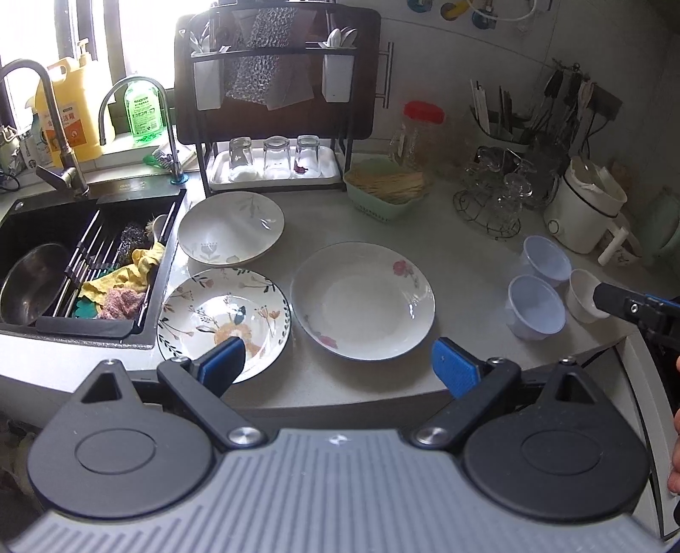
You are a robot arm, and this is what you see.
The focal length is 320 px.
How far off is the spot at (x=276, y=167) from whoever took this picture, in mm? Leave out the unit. 651
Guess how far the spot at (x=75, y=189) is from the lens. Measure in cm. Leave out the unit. 57.1
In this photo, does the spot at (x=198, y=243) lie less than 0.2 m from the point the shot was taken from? No
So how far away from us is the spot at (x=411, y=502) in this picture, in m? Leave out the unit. 0.042
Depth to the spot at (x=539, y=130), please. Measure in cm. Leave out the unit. 68.9
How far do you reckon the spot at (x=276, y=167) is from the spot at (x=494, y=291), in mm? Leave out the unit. 499
